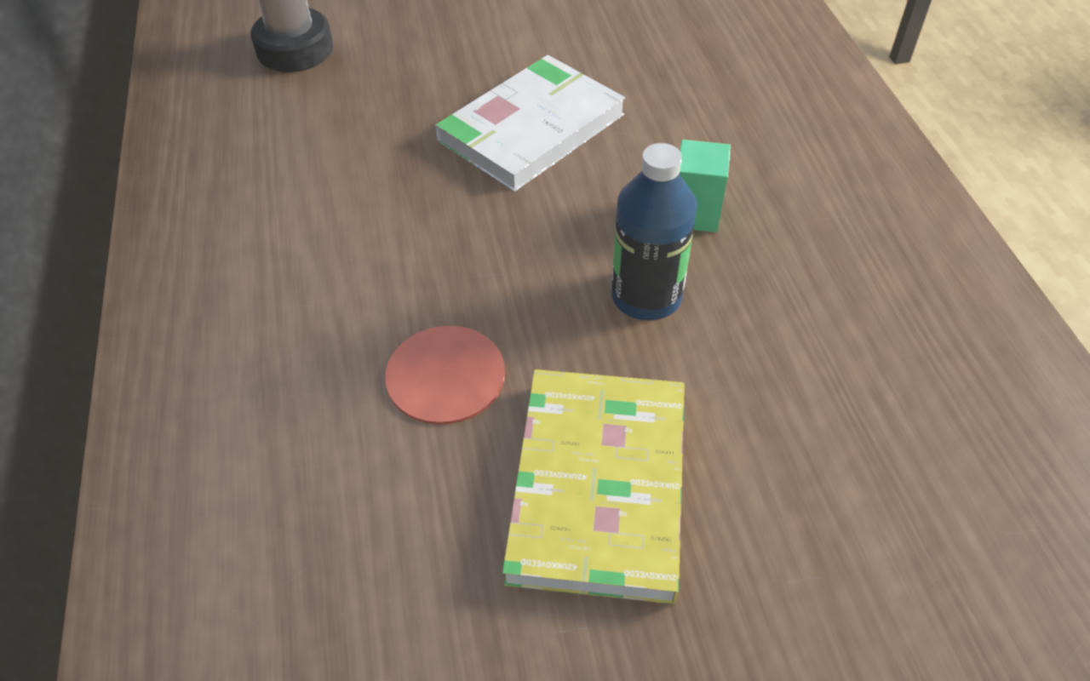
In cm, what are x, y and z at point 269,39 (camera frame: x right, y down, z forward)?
(-31.5, -34.5, 103.3)

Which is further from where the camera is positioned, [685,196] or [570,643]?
[685,196]

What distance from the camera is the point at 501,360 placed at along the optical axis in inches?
30.66

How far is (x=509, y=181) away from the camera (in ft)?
3.013

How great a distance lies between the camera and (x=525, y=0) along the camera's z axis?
1.141 m

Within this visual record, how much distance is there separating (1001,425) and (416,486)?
1.561ft

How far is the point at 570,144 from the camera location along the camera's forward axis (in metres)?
0.951

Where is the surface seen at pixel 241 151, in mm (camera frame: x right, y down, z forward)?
(-324, -201, 964)

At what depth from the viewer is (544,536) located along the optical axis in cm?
65.5

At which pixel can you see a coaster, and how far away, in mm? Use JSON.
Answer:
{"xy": [444, 374], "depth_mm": 770}

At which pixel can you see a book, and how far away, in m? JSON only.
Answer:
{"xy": [530, 122], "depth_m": 0.952}

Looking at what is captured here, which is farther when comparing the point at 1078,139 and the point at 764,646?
the point at 1078,139

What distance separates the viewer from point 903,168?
932mm

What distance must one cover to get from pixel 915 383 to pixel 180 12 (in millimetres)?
967

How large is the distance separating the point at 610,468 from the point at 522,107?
451 mm

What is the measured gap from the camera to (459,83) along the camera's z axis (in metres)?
1.034

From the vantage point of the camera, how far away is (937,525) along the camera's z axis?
2.233 feet

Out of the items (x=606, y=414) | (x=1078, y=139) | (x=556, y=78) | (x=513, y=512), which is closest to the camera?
(x=513, y=512)

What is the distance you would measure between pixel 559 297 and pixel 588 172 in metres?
0.175
